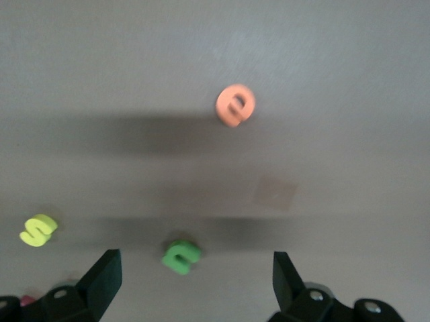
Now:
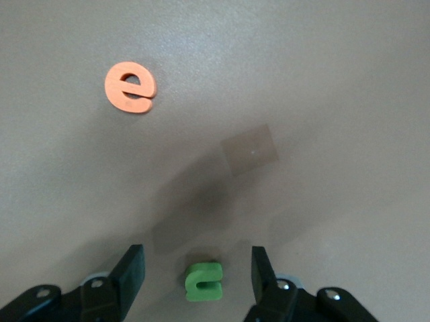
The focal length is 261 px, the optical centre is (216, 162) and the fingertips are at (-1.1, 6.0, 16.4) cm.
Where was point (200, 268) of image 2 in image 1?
[186, 246]
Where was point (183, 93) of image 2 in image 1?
[264, 130]
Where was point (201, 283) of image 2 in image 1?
[180, 256]
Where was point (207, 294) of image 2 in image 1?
[177, 266]
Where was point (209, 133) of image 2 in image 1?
[259, 165]
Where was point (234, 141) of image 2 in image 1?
[270, 181]
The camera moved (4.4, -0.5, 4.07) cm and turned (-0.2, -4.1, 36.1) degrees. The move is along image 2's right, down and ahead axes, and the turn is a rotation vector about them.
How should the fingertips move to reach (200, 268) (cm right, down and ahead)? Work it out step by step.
In image 1: (186, 246)
Lens distortion: small
Corrected for the turn = (186, 246) rotated by (0.2, 4.1, -36.1) degrees = (258, 241)
Parallax in x = 258 - 200 = 58 px
Pixels from centre = 258 - 216 = 42 px
Depth = (focal length · move right - pixels from centre · move ahead) / parallax = (261 · 4.4 - 42 · 4.07) / 58 = (1148.4 - 170.94) / 58 = 977.46 / 58 = 16.9 cm
Right of the camera ≈ -1.1 cm
Down from the camera ≈ 7.0 cm
Offset = (right, down, depth) - fingertips = (-1.1, 7.0, 16.9) - (-1.1, 6.0, 16.4) = (0.0, 1.0, 0.5) cm
Between the fingers? maybe
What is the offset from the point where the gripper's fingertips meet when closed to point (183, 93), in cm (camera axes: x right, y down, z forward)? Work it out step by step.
In image 1: (264, 130)
Lens distortion: small
Corrected for the turn = (264, 130) rotated by (0.2, 4.1, -36.1) degrees = (253, 101)
Parallax in x = 253 - 183 = 70 px
Pixels from centre = 253 - 216 = 37 px
Depth = (focal length · move right - pixels from centre · move ahead) / parallax = (261 · 4.4 - 37 · 4.07) / 70 = (1148.4 - 150.59) / 70 = 997.81 / 70 = 14.3 cm
Right of the camera = (x - centre x) · depth / focal length = (183 - 216) · 14.3 / 261 = -1.8 cm
Down from the camera = (y - centre y) · depth / focal length = (93 - 162) · 14.3 / 261 = -3.8 cm
Offset = (right, down, depth) - fingertips = (-1.8, -3.8, 14.3) - (-1.1, 6.0, 16.4) = (-0.7, -9.8, -2.1) cm
Between the fingers? no
